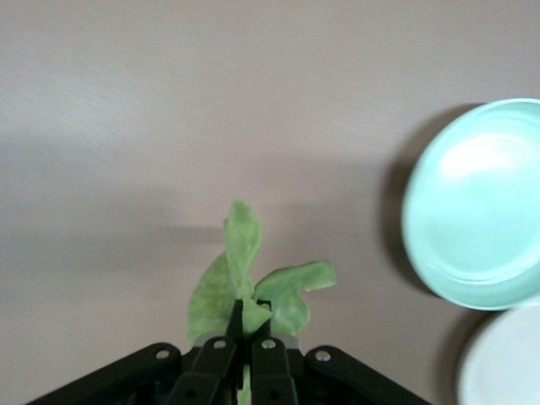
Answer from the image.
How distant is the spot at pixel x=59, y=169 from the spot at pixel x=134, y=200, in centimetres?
6.6 centimetres
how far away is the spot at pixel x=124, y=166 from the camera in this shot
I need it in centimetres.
28.1 centimetres
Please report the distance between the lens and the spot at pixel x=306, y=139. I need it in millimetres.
293 millimetres
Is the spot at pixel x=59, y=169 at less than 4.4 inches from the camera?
no
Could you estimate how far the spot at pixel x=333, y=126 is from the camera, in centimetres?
29.4 centimetres
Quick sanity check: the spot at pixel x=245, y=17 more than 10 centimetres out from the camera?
yes
